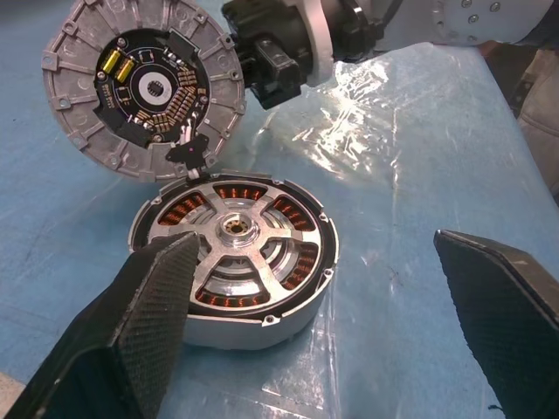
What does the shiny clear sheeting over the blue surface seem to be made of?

Clear plastic film

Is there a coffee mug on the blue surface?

No, there isn't.

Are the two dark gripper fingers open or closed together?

The gripper fingers are open, with a wide gap between them.

Estimate the distance between the camera and the spoked rotor located at <241, 243>. Tell me briefly.

Around 0.152 m.

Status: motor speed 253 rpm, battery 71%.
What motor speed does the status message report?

253 rpm

I'm trying to tell which is farther from the camera, the spot at <41, 134> or the spot at <424, 98>. Tell me briefly.

The spot at <424, 98>, it's more distant.

Which sits in front relative to the camera, the spot at <364, 76> or the spot at <542, 278>? Tell me briefly.

The spot at <542, 278> sits closer.

